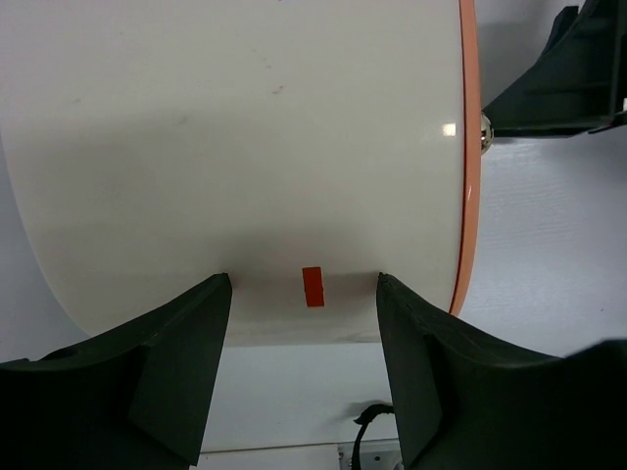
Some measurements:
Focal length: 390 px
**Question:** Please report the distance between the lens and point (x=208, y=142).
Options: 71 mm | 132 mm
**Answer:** 132 mm

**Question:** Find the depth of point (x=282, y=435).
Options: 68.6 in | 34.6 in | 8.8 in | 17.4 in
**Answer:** 17.4 in

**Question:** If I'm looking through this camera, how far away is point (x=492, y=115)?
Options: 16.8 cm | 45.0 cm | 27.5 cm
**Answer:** 27.5 cm

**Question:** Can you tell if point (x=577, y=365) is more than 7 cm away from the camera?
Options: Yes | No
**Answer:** No

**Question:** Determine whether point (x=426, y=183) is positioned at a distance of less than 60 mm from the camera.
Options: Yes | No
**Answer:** No

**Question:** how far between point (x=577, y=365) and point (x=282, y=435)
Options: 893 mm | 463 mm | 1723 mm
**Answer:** 463 mm

